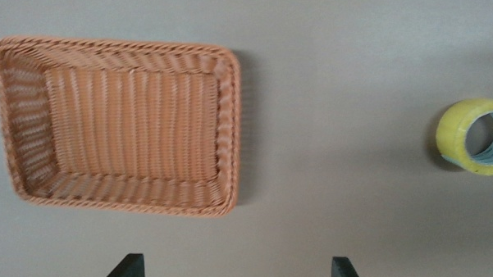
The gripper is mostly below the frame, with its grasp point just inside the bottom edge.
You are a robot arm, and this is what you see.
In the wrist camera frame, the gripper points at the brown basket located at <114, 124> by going up.
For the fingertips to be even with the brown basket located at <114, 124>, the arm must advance 35 cm.
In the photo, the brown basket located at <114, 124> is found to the left of the gripper.
